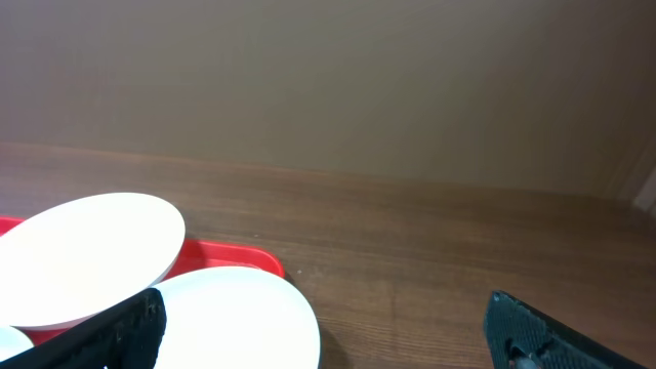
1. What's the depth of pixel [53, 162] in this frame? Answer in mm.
Roughly 579 mm.
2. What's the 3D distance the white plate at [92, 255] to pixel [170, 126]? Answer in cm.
Roughly 32 cm.
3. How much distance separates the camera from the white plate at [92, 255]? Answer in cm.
Roughly 36 cm.
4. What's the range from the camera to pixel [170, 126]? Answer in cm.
Roughly 62 cm.
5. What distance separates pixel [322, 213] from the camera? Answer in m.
Roughly 0.49 m.
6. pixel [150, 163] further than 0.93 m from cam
No.
